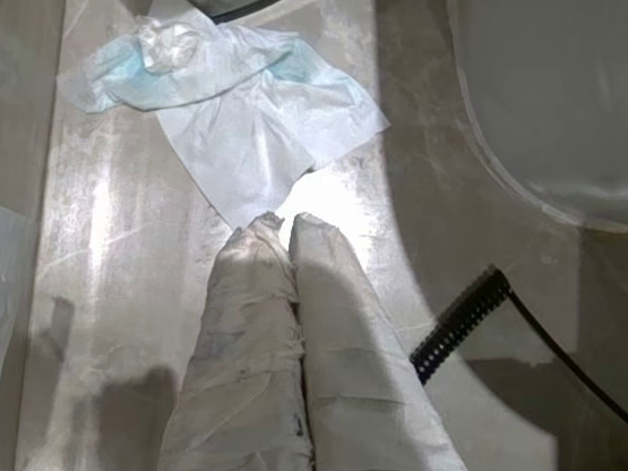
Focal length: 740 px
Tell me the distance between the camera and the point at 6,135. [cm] 51.3 centimeters
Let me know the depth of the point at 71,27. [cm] 63.9 centimeters
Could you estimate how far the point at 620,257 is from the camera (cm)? 67.5 centimeters
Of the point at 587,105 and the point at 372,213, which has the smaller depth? the point at 587,105
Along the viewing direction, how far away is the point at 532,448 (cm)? 65.1 centimeters
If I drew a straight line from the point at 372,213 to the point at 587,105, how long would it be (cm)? 19.1 centimeters
